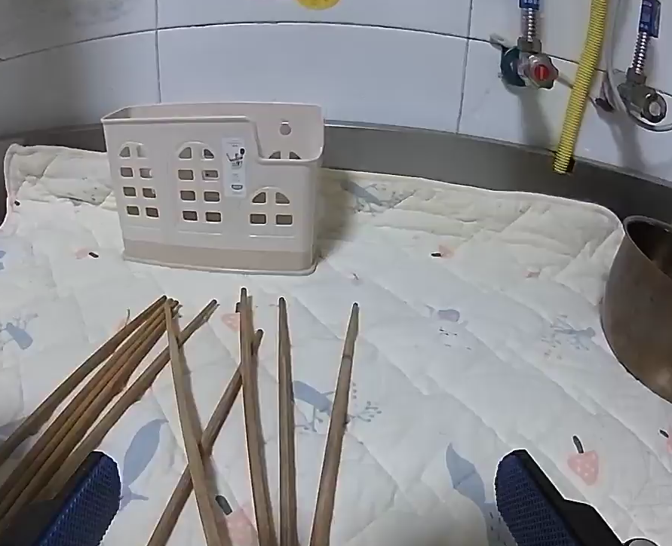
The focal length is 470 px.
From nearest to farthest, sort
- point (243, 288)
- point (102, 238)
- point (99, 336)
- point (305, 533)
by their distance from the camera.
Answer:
point (305, 533), point (99, 336), point (243, 288), point (102, 238)

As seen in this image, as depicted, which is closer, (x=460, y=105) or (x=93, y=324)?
(x=93, y=324)

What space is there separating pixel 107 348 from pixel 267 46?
34.2cm

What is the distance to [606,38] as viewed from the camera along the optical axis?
1.267 ft

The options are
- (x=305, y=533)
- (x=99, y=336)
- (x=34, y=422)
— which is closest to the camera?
(x=305, y=533)

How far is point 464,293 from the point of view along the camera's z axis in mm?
410

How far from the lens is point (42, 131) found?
0.48 metres

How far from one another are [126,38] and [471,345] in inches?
18.84

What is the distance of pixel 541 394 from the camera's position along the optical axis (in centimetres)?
30.1

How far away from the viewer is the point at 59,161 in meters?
0.46

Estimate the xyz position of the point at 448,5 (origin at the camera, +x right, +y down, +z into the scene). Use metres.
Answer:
(0.119, -0.278, 0.414)

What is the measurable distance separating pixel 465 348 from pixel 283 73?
1.093ft

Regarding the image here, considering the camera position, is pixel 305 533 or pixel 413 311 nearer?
pixel 305 533

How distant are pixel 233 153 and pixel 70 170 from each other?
24.8cm

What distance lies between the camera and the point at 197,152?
0.36m

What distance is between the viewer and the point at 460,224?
19.00 inches

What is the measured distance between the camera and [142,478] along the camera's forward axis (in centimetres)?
22.0

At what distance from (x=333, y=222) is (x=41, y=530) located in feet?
1.45

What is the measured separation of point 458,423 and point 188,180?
28.5 centimetres

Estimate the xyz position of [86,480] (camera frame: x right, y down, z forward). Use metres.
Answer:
(-0.054, 0.044, 0.082)

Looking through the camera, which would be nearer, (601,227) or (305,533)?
(305,533)

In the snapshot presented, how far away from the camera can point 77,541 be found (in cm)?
7.2

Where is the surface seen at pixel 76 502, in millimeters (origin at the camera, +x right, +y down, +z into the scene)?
(-53, 46, 75)
